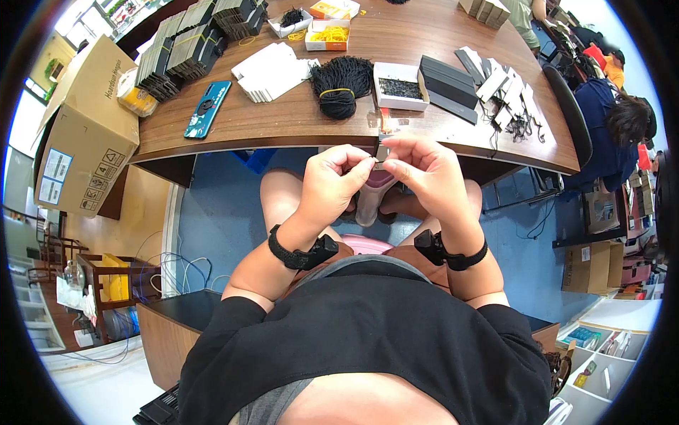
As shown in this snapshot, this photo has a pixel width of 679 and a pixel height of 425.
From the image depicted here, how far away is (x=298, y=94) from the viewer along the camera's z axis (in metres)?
0.395

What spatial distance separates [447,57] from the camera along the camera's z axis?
40.8cm

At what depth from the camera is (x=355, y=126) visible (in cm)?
37.7

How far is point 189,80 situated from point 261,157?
639 mm

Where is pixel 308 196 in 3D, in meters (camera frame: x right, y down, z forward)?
(-0.036, -0.018, 0.253)

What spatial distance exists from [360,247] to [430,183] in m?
0.462

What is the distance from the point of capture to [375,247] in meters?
0.657

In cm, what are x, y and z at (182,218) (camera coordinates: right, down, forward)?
(-101.5, 4.6, 115.2)

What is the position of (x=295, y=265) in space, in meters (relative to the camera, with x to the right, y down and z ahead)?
(-0.062, 0.075, 0.301)

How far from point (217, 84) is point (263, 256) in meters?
0.429

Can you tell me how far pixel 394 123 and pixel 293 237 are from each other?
27.2 cm

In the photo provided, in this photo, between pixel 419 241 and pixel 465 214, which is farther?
pixel 419 241

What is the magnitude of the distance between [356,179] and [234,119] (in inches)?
12.76

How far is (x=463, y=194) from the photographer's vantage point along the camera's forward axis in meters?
0.218

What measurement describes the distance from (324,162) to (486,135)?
37.2 cm

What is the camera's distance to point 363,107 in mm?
383

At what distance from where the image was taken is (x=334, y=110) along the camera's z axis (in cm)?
35.8

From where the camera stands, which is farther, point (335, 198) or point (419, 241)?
point (419, 241)

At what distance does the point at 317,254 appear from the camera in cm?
33.5

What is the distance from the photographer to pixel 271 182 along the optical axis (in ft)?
1.768
